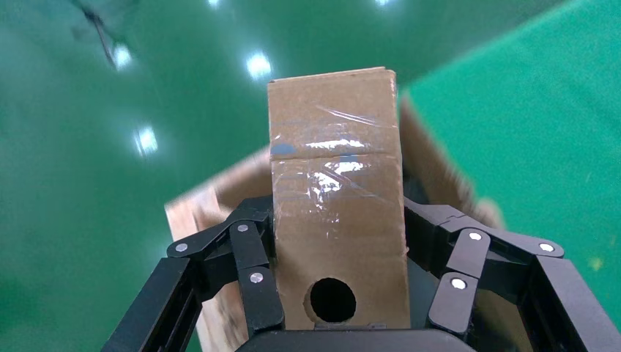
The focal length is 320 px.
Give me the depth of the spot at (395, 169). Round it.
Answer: 13 cm
